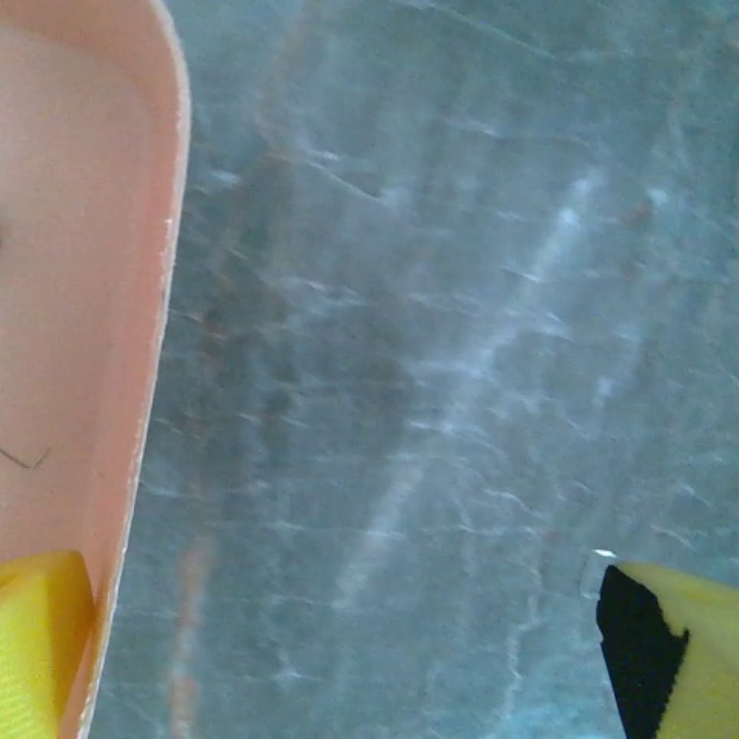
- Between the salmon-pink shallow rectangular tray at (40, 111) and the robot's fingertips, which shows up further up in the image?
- the salmon-pink shallow rectangular tray at (40, 111)
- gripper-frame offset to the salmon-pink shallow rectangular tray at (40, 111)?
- left: 2.0 in, up: 2.6 in and forward: 1.6 in
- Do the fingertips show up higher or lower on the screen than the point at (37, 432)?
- lower
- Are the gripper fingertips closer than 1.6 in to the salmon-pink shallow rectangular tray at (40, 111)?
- no
